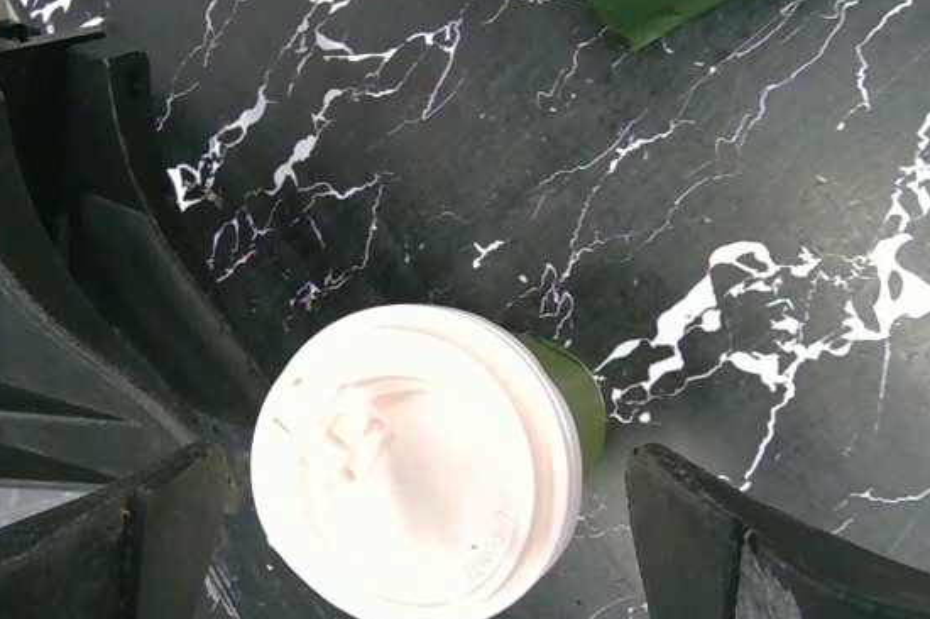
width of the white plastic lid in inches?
3.3 inches
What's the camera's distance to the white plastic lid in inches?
7.5 inches
